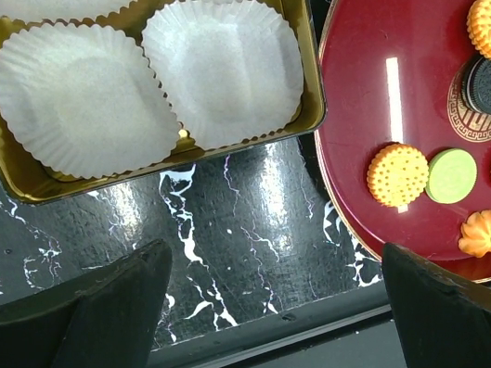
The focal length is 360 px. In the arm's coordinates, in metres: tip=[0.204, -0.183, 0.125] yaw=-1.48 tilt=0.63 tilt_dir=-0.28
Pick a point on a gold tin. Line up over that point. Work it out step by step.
Gold tin: pixel (31, 182)
Going straight down, the gripper lands at: (237, 181)
Gap right in the image ≈ -0.115 m
Gap up in the image ≈ 0.013 m
Image right, in the arm's axes = (cos(yaw), sin(yaw)) = (cos(-1.48), sin(-1.48)) = (0.091, -0.996)
Image up, in the arm's axes = (-sin(yaw), cos(yaw)) = (0.996, 0.091)
Move = gap right × image right + gap up × image up = -0.115 × (0.091, -0.996) + 0.013 × (0.996, 0.091) = (0.002, 0.116) m
Target = tip + move = (0.204, -0.183) + (0.002, 0.116) = (0.206, -0.067) m
Distance to move = √(0.002² + 0.116²) = 0.116 m
Lined up already (within 0.02 m)? 0.116 ≥ 0.02, so no
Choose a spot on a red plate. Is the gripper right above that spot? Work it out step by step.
Red plate: pixel (397, 48)
Going straight down, the gripper lands at: (237, 181)
Gap right in the image ≈ 0.114 m
Gap up in the image ≈ 0.093 m
Image right, in the arm's axes = (cos(yaw), sin(yaw)) = (cos(-1.48), sin(-1.48)) = (0.091, -0.996)
Image up, in the arm's axes = (-sin(yaw), cos(yaw)) = (0.996, 0.091)
Move = gap right × image right + gap up × image up = 0.114 × (0.091, -0.996) + 0.093 × (0.996, 0.091) = (0.103, -0.105) m
Target = tip + move = (0.204, -0.183) + (0.103, -0.105) = (0.307, -0.288) m
Distance to move = √(0.103² + (-0.105)²) = 0.147 m
Lined up (within 0.02 m)? 0.147 ≥ 0.02, so no
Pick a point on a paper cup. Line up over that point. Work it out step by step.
Paper cup: pixel (80, 96)
Going straight down, the gripper lands at: (237, 181)
Gap right in the image ≈ -0.092 m
Gap up in the image ≈ 0.057 m
Image right, in the arm's axes = (cos(yaw), sin(yaw)) = (cos(-1.48), sin(-1.48)) = (0.091, -0.996)
Image up, in the arm's axes = (-sin(yaw), cos(yaw)) = (0.996, 0.091)
Move = gap right × image right + gap up × image up = -0.092 × (0.091, -0.996) + 0.057 × (0.996, 0.091) = (0.048, 0.097) m
Target = tip + move = (0.204, -0.183) + (0.048, 0.097) = (0.252, -0.086) m
Distance to move = √(0.048² + 0.097²) = 0.108 m
Lined up already (within 0.02 m)? 0.108 ≥ 0.02, so no
